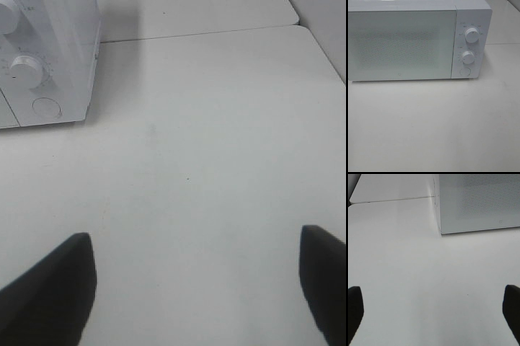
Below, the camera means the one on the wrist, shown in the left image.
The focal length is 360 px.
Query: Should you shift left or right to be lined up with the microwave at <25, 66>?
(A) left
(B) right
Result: A
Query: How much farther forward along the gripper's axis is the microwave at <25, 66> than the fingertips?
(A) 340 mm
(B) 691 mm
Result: A
